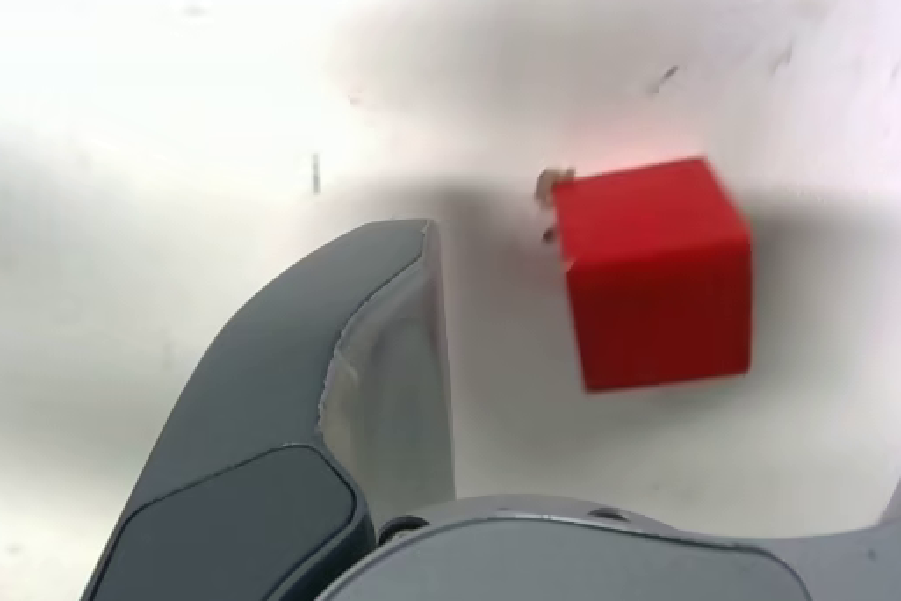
width of the solid red cube: 39 mm
